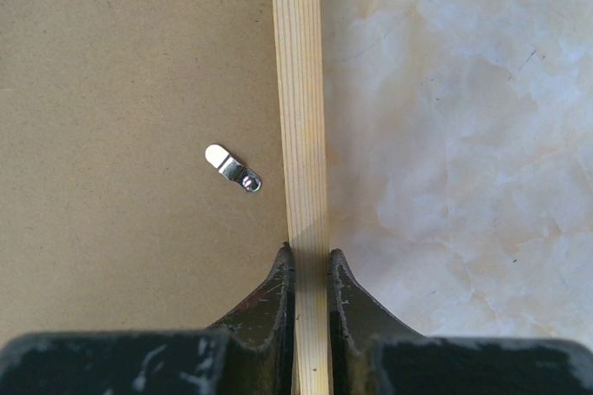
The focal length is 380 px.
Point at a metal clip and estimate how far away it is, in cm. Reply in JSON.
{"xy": [229, 167], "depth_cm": 14.9}
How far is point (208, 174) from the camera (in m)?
0.150
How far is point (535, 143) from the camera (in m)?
0.150
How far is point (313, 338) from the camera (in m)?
0.128
